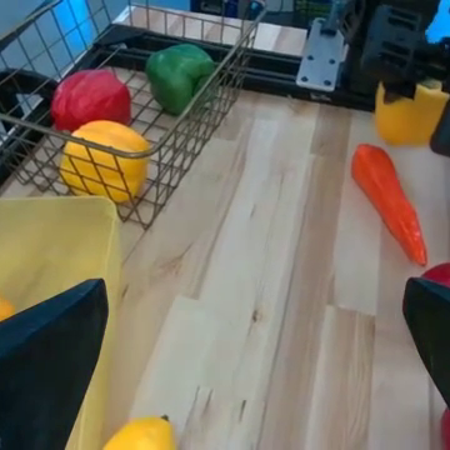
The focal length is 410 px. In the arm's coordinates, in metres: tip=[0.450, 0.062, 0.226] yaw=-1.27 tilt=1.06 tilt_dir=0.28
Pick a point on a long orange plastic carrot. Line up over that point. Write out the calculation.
Long orange plastic carrot: pixel (374, 174)
Going straight down, the gripper lands: below the picture
Offset right in the picture ≈ 0.156 m
Offset up in the picture ≈ 0.261 m
Picture right, in the arm's axes = (cos(yaw), sin(yaw)) = (cos(-1.27), sin(-1.27)) = (0.296, -0.955)
Picture up, in the arm's axes = (-sin(yaw), cos(yaw)) = (0.955, 0.296)
Move = offset right × picture right + offset up × picture up = 0.156 × (0.296, -0.955) + 0.261 × (0.955, 0.296) = (0.295, -0.072) m
Target = tip + move = (0.450, 0.062) + (0.295, -0.072) = (0.745, -0.010) m
Distance to move = √(0.295² + (-0.072)²) = 0.304 m
Already lined up (within 0.02 m)? 0.304 ≥ 0.02, so no
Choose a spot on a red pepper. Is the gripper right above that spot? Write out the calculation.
Red pepper: pixel (91, 95)
Going straight down, the gripper lands: below the picture
Offset right in the picture ≈ -0.142 m
Offset up in the picture ≈ 0.335 m
Picture right, in the arm's axes = (cos(yaw), sin(yaw)) = (cos(-1.27), sin(-1.27)) = (0.296, -0.955)
Picture up, in the arm's axes = (-sin(yaw), cos(yaw)) = (0.955, 0.296)
Move = offset right × picture right + offset up × picture up = -0.142 × (0.296, -0.955) + 0.335 × (0.955, 0.296) = (0.278, 0.235) m
Target = tip + move = (0.450, 0.062) + (0.278, 0.235) = (0.728, 0.297) m
Distance to move = √(0.278² + 0.235²) = 0.364 m
Lined up (within 0.02 m)? 0.364 ≥ 0.02, so no
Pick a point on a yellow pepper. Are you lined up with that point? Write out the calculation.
Yellow pepper: pixel (78, 158)
Going straight down, the gripper lands: below the picture
Offset right in the picture ≈ -0.124 m
Offset up in the picture ≈ 0.208 m
Picture right, in the arm's axes = (cos(yaw), sin(yaw)) = (cos(-1.27), sin(-1.27)) = (0.296, -0.955)
Picture up, in the arm's axes = (-sin(yaw), cos(yaw)) = (0.955, 0.296)
Move = offset right × picture right + offset up × picture up = -0.124 × (0.296, -0.955) + 0.208 × (0.955, 0.296) = (0.162, 0.180) m
Target = tip + move = (0.450, 0.062) + (0.162, 0.180) = (0.612, 0.242) m
Distance to move = √(0.162² + 0.180²) = 0.242 m
Lined up (within 0.02 m)? 0.242 ≥ 0.02, so no
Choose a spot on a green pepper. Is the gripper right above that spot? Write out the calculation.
Green pepper: pixel (180, 66)
Going straight down, the gripper lands: below the picture
Offset right in the picture ≈ -0.050 m
Offset up in the picture ≈ 0.391 m
Picture right, in the arm's axes = (cos(yaw), sin(yaw)) = (cos(-1.27), sin(-1.27)) = (0.296, -0.955)
Picture up, in the arm's axes = (-sin(yaw), cos(yaw)) = (0.955, 0.296)
Move = offset right × picture right + offset up × picture up = -0.050 × (0.296, -0.955) + 0.391 × (0.955, 0.296) = (0.359, 0.163) m
Target = tip + move = (0.450, 0.062) + (0.359, 0.163) = (0.809, 0.225) m
Distance to move = √(0.359² + 0.163²) = 0.394 m
Lined up (within 0.02 m)? 0.394 ≥ 0.02, so no
